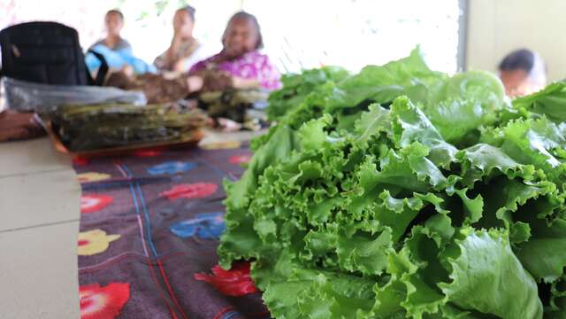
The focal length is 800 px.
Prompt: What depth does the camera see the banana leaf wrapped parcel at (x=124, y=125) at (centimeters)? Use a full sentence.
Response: The banana leaf wrapped parcel at (x=124, y=125) sits 220.1 cm from the camera.

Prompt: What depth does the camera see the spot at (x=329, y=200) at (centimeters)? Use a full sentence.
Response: The spot at (x=329, y=200) sits 140.0 cm from the camera.

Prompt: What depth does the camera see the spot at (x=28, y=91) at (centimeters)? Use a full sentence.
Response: The spot at (x=28, y=91) sits 270.3 cm from the camera.

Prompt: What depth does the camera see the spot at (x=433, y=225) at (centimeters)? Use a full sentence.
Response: The spot at (x=433, y=225) sits 128.1 cm from the camera.

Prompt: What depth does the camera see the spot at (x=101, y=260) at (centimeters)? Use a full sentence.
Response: The spot at (x=101, y=260) sits 159.2 cm from the camera.

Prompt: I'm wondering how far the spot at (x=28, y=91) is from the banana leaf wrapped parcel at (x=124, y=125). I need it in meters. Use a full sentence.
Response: The direct distance between the banana leaf wrapped parcel at (x=124, y=125) and the spot at (x=28, y=91) works out to 0.669 m.

